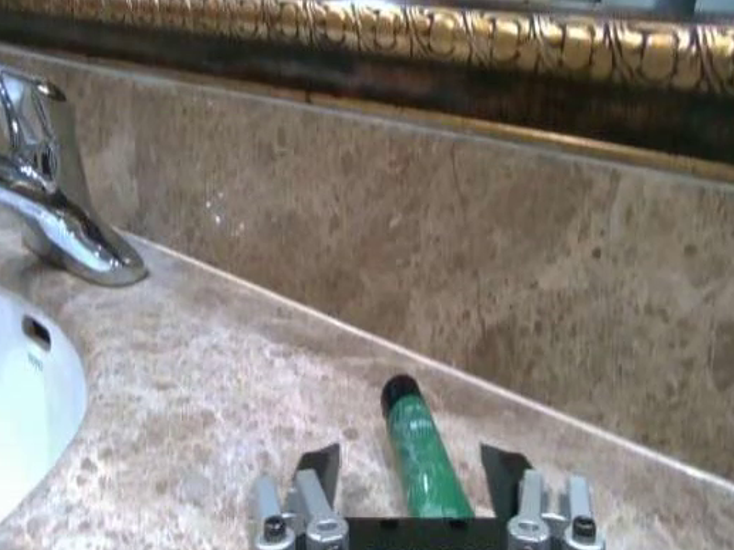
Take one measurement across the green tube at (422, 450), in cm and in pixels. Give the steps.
Real span: about 2.4 cm
Opposite edges: (397, 461), (443, 442)
Apparent span = sqrt((443 - 397)^2 + (461 - 442)^2) = 50 px
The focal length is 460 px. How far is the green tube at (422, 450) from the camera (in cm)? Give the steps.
Distance from the camera = focal length * real span / apparent span = 460 * 2.4 / 50 = 22.1 cm
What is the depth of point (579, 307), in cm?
28.0
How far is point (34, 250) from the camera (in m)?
0.418
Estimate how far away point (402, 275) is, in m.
0.333
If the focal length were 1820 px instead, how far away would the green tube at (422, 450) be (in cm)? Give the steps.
Distance from the camera = focal length * real span / apparent span = 1820 * 2.4 / 50 = 87.4 cm
